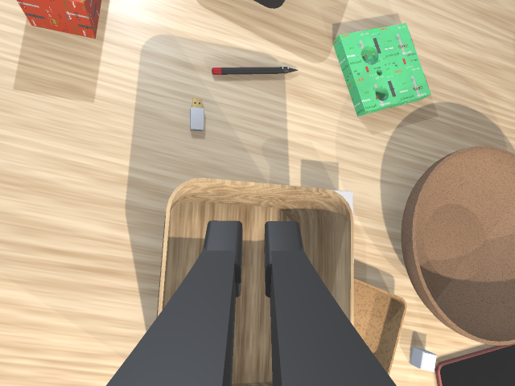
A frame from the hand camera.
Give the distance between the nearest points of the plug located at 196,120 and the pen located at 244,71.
0.036 metres
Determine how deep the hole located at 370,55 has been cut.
0.010 metres
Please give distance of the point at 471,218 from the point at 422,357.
0.211 metres
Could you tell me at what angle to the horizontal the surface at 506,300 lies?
37°
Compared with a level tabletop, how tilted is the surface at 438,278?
20°
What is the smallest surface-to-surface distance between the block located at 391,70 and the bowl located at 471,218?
0.092 metres
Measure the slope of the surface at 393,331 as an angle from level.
90°
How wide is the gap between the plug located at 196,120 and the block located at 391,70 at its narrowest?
0.203 metres
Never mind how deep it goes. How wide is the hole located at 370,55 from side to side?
0.027 metres
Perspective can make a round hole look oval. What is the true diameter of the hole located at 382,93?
0.021 metres
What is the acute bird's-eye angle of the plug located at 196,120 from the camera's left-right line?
90°
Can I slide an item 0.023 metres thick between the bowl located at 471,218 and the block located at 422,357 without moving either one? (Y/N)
Y
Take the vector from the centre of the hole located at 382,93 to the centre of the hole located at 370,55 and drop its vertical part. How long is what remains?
0.056 metres
